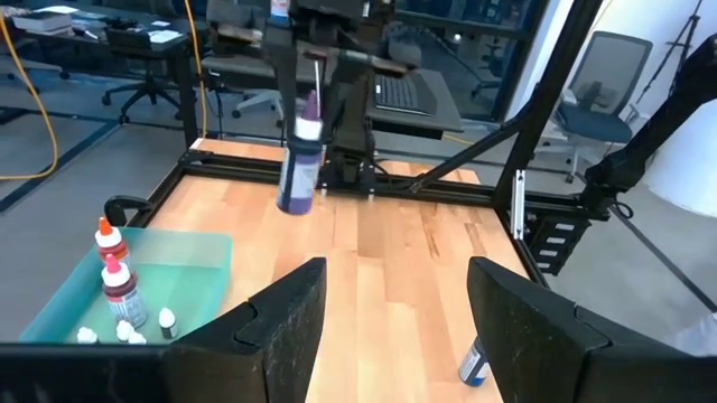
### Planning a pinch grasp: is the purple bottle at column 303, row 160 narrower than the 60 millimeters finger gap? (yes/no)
Yes.

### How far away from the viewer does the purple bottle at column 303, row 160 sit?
The distance from the camera to the purple bottle at column 303, row 160 is 337 millimeters.

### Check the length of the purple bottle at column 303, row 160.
Physically, the purple bottle at column 303, row 160 is about 117 millimeters in length.

